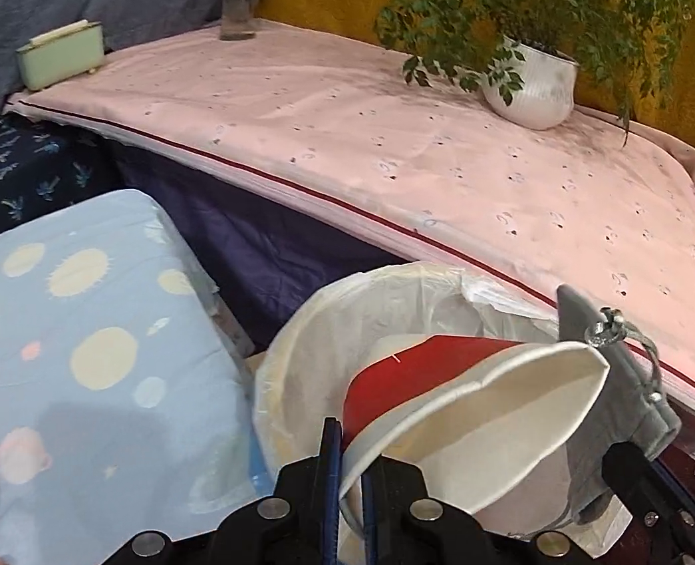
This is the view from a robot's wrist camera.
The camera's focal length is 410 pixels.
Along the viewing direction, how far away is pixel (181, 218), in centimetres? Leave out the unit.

75.3

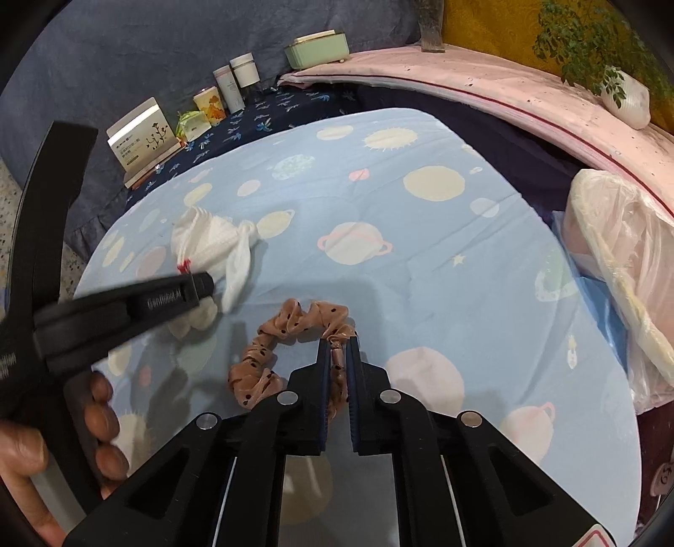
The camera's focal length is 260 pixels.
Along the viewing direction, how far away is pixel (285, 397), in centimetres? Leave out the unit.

7.6

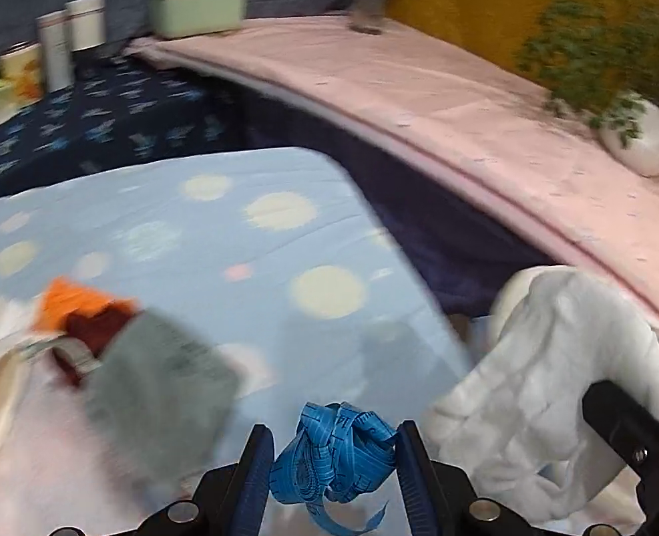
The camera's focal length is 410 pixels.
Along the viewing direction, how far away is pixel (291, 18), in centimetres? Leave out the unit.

101.4

